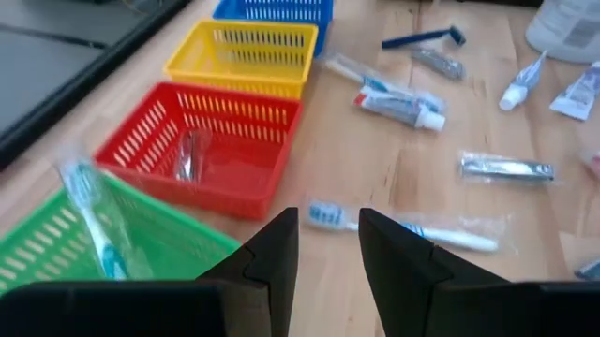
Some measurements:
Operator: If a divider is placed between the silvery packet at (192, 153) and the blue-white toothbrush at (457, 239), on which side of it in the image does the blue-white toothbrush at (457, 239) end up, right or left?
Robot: Right
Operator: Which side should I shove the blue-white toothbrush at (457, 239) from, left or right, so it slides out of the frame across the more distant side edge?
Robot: Right
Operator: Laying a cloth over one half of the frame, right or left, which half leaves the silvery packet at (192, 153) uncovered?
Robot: Right
